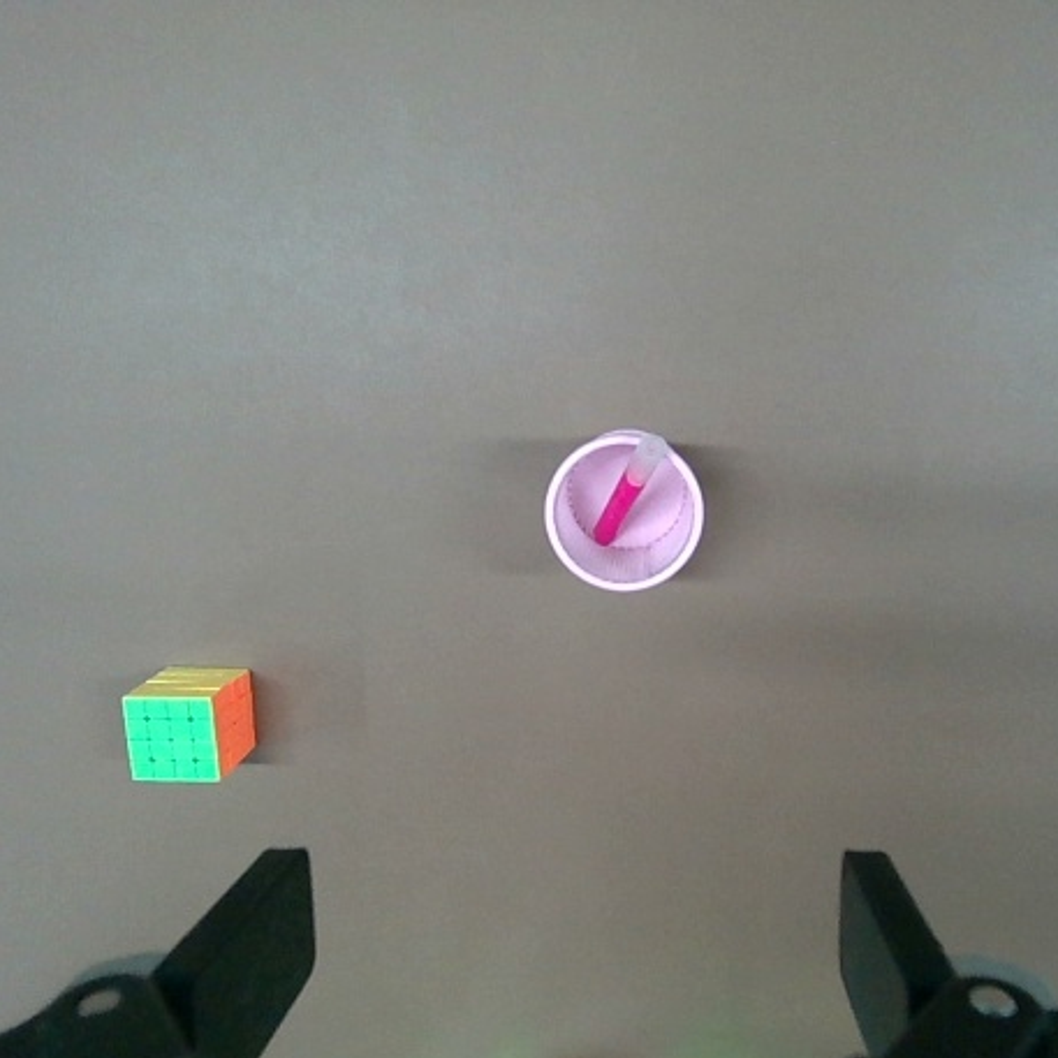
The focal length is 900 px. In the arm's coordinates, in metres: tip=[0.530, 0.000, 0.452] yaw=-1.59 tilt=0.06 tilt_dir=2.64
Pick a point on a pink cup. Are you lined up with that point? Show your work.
Pink cup: at (674, 545)
Where the gripper would land: (635, 580)
Offset right in the picture: about 0.024 m
Offset up in the picture: about 0.016 m
Picture right, in the arm's axes = (cos(yaw), sin(yaw)) = (cos(-1.59), sin(-1.59)) = (-0.019, -1.000)
Picture up, in the arm's axes = (-sin(yaw), cos(yaw)) = (1.000, -0.019)
Move = offset right * picture right + offset up * picture up = 0.024 * (-0.019, -1.000) + 0.016 * (1.000, -0.019) = (0.016, -0.024) m
New position = tip + move = (0.530, 0.000) + (0.016, -0.024) = (0.546, -0.024) m
Distance to move = sqrt(0.016^2 + (-0.024)^2) = 0.029 m
Lined up (within 0.02 m)? 0.029 >= 0.02, so no
